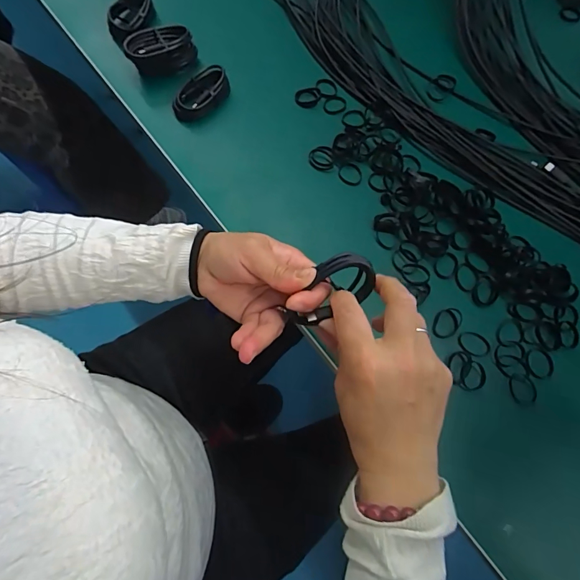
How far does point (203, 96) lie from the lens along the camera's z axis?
1.452ft

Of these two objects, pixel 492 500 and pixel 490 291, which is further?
pixel 492 500

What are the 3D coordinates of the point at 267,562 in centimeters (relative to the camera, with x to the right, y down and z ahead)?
(-2.5, 31.2, 45.2)

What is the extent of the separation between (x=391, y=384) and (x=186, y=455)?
0.827 ft

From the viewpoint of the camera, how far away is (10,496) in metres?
0.172

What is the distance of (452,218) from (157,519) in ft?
1.215

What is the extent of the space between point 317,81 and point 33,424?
17.74 inches

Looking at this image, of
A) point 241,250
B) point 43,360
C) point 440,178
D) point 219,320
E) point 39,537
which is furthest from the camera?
point 219,320

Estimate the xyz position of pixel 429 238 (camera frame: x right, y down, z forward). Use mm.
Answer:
(142, -52, 404)

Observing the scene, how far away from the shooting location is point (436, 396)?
0.840ft

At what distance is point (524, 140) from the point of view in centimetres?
44.4

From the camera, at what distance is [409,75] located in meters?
0.482

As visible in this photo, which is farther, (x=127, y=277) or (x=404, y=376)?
(x=127, y=277)

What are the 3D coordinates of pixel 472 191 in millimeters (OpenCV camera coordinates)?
(196, -105, 425)

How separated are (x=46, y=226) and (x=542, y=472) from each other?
562 mm

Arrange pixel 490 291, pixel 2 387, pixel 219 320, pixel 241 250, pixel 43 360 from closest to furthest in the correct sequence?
pixel 2 387 → pixel 43 360 → pixel 241 250 → pixel 490 291 → pixel 219 320

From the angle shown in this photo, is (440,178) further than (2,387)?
Yes

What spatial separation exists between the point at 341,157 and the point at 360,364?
0.274m

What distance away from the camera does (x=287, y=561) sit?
47.5 centimetres

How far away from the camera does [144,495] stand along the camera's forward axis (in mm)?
211

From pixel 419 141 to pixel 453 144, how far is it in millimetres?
38

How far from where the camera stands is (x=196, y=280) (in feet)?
1.100

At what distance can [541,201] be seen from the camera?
1.380ft
